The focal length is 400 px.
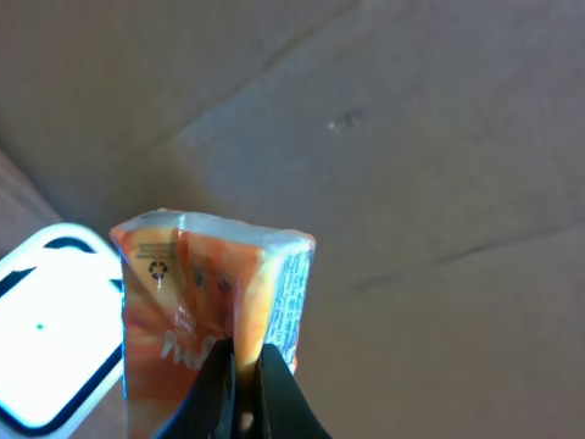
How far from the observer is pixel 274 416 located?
60mm

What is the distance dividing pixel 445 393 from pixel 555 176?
165 mm

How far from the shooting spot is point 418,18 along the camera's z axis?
17.5 cm

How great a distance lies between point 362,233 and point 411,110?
75 millimetres

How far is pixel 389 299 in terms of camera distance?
0.256 m

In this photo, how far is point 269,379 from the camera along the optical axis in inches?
2.84

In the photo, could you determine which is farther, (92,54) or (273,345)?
(92,54)

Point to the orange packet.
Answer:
(212, 304)

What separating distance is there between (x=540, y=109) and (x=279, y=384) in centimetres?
17.4

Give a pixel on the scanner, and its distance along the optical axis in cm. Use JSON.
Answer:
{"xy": [24, 348], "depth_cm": 17.2}

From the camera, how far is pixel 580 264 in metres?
0.212

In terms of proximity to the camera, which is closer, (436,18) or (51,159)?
(436,18)

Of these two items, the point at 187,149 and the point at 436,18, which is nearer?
the point at 436,18

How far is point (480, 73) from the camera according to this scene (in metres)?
0.180

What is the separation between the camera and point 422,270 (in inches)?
9.39

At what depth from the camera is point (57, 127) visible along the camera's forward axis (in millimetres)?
260

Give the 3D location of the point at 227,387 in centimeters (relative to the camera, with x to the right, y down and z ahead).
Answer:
(-1.2, 3.0, 7.0)

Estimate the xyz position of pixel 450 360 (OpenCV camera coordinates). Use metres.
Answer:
(0.101, 0.091, 0.267)

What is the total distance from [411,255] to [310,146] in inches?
3.38
